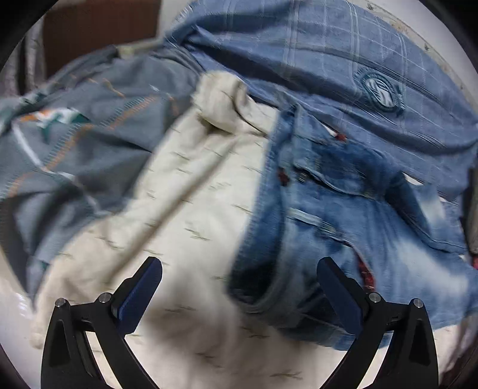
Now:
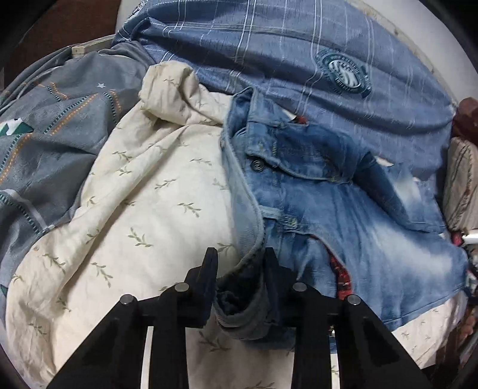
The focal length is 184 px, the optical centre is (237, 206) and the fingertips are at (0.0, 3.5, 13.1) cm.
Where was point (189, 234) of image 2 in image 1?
[242, 233]
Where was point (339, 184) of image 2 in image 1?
[372, 200]
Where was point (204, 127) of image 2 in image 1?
[254, 137]
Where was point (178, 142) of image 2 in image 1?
[231, 150]
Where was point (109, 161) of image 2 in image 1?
[167, 160]
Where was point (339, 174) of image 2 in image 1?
[373, 190]
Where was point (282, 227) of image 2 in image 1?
[321, 232]
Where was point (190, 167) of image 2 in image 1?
[243, 174]
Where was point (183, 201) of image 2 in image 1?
[237, 204]
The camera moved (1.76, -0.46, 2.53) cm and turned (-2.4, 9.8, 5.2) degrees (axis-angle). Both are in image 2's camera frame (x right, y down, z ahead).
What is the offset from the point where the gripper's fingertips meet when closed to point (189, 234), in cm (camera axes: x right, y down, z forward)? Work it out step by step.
In image 1: (242, 233)
Lens distortion: too large to triangulate
Estimated depth ≈ 15.4 cm
Right of the camera ≈ -4.2 cm
Down from the camera ≈ 2.4 cm
From the fingertips = (right, down, depth) − fingertips = (-4.2, 2.4, 15.4) − (0.0, 3.5, 13.1) = (-4.2, -1.1, 2.3) cm
Is that point where the fingertips would close? no
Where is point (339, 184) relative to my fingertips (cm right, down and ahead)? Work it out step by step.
In image 1: (372, 200)
Lens distortion: too large to triangulate
Estimated depth ≈ 23.2 cm
Right of the camera ≈ 14.4 cm
Down from the camera ≈ -3.1 cm
From the fingertips = (right, down, depth) − fingertips = (14.4, -3.1, 23.2) − (0.0, 3.5, 13.1) = (14.4, -6.6, 10.1) cm
Is that point where the fingertips would close? no
